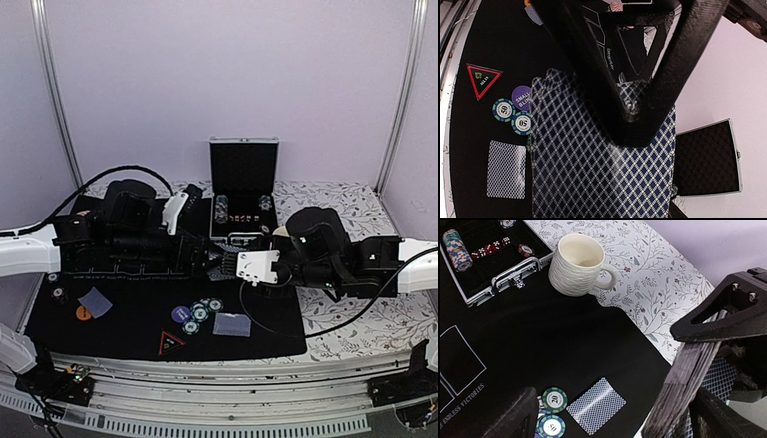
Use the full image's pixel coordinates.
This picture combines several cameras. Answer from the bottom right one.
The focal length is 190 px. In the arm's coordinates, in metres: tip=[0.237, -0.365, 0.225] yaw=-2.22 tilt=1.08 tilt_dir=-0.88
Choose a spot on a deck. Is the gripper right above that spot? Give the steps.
Deck: pixel (685, 387)
Going straight down, the gripper lands at: (561, 408)
Error right in the image ≈ 0.030 m
Error up in the image ≈ 0.004 m
Image right, in the arm's axes = (cos(yaw), sin(yaw)) = (cos(-2.22), sin(-2.22)) = (-0.605, -0.797)
Image up, in the arm's axes = (-sin(yaw), cos(yaw)) = (0.797, -0.605)
Move = error right × image right + error up × image up = 0.030 × (-0.605, -0.797) + 0.004 × (0.797, -0.605) = (-0.015, -0.026) m
Target = tip + move = (0.237, -0.365) + (-0.015, -0.026) = (0.222, -0.391) m
Distance to move = √((-0.015)² + (-0.026)²) = 0.030 m
Lined up (within 0.02 m)? 0.030 ≥ 0.02, so no
